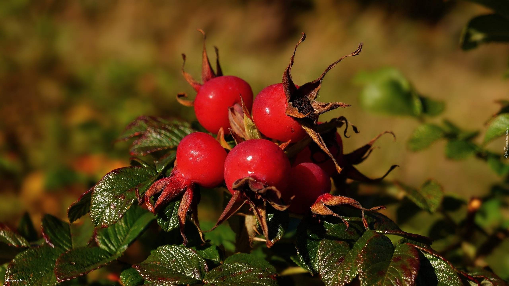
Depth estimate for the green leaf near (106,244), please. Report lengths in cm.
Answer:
It's 21.5 centimetres away.
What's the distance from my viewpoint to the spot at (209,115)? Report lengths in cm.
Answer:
It's 20.7 centimetres away.
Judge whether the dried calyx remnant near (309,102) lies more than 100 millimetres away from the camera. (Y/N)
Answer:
Y
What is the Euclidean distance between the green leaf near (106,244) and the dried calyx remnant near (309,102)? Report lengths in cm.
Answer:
roughly 9.4 centimetres
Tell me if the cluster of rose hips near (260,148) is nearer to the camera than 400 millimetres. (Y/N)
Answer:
Y
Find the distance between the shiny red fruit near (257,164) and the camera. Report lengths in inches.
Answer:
6.9 inches or so.
